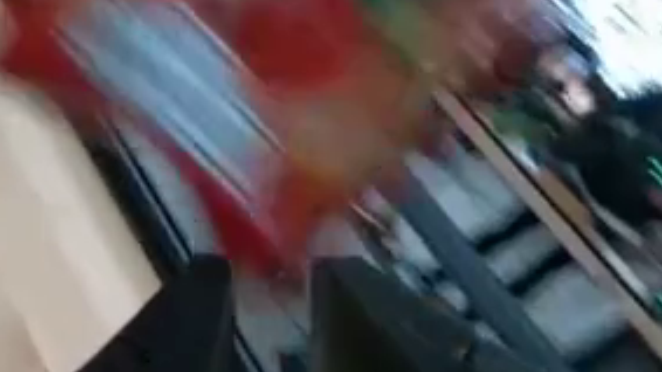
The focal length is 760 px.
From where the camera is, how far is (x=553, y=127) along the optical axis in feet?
9.507

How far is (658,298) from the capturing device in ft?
8.438

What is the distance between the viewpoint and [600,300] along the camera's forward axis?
250.6 centimetres

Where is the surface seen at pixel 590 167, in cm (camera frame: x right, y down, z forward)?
(90.8, -7.3, 289.2)

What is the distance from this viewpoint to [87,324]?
0.343 meters

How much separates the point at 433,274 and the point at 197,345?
2.553 m

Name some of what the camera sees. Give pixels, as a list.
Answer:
- sachet (218, 69)

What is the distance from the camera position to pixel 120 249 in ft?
1.327

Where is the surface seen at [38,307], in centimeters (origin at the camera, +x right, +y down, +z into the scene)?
(-13.1, 5.5, 32.3)

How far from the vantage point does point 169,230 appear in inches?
16.72

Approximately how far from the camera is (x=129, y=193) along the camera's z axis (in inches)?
17.00

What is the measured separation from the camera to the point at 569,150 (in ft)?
9.627

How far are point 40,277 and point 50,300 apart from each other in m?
0.013

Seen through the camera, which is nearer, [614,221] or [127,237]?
[127,237]

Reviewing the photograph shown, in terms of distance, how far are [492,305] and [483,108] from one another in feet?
2.198

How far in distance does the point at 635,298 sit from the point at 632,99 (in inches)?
37.17

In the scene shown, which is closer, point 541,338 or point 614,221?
point 541,338

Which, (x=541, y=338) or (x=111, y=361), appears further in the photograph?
(x=541, y=338)
